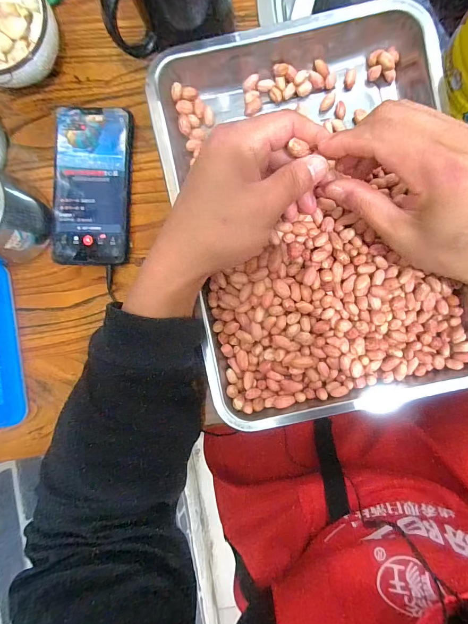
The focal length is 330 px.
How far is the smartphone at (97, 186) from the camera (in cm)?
32.5
